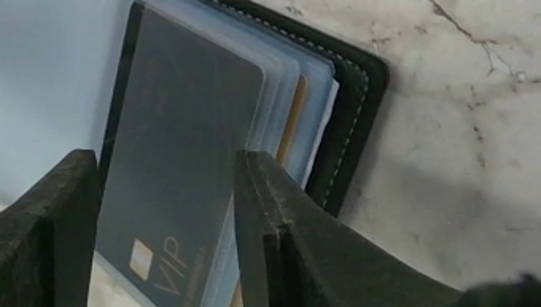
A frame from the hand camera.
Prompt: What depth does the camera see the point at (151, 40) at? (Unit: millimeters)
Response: 195mm

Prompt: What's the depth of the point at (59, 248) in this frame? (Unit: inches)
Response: 4.0in

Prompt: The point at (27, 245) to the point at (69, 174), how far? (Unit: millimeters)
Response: 33mm

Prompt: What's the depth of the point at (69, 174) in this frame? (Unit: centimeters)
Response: 12.2cm

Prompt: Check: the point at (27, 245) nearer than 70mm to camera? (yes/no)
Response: No

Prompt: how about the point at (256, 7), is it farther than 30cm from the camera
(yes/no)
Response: No

